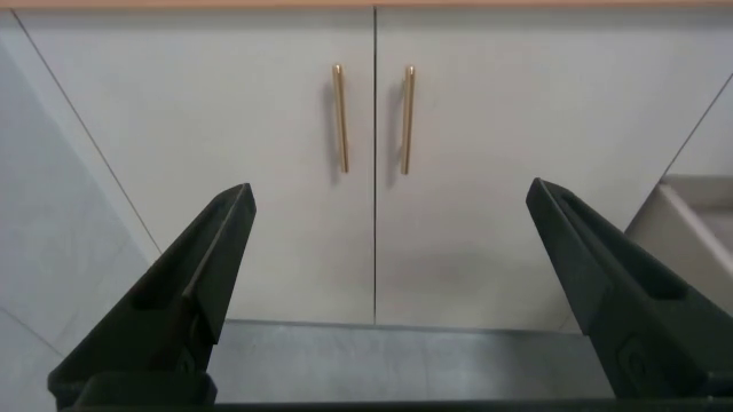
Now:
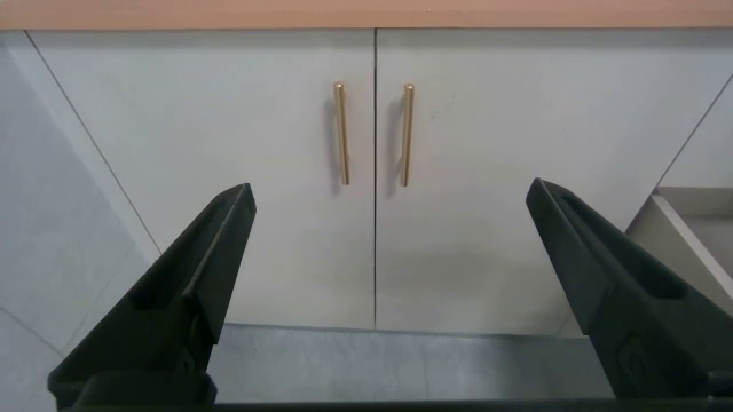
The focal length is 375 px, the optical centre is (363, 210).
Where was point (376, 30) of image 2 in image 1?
[375, 6]
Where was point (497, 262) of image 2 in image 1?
[500, 255]
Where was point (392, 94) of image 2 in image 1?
[392, 77]
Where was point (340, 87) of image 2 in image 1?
[339, 70]
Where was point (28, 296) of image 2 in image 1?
[18, 288]
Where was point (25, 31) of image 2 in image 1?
[14, 13]
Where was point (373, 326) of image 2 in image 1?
[373, 322]
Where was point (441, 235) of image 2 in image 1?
[442, 226]
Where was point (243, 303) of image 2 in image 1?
[242, 300]
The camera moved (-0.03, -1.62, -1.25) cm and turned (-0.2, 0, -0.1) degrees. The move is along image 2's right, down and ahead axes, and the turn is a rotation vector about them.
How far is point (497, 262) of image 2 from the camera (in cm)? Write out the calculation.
Same point in image 1: (500, 255)
Lens distortion: small
Corrected for the turn = (500, 255) rotated by (0.2, 0, 0.1) degrees = (500, 254)
Parallax in y = 254 - 262 = -8 px, too small to triangulate
Depth by eye ≈ 65.8 cm
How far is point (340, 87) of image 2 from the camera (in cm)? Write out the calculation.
Same point in image 1: (339, 70)
Lens distortion: small
Corrected for the turn = (339, 70) rotated by (0.2, 0, 0.1) degrees = (339, 68)
Parallax in y = 68 - 87 = -19 px
Pixels from centre = 68 - 210 = -142 px
Depth = (focal length × move down - pixels from centre × move ahead) / parallax = (375 × (-1.62) - (-142) × (-1.25)) / (-19) = (-607.5 - 177.5) / (-19) = -785 / (-19) = 41.3 cm
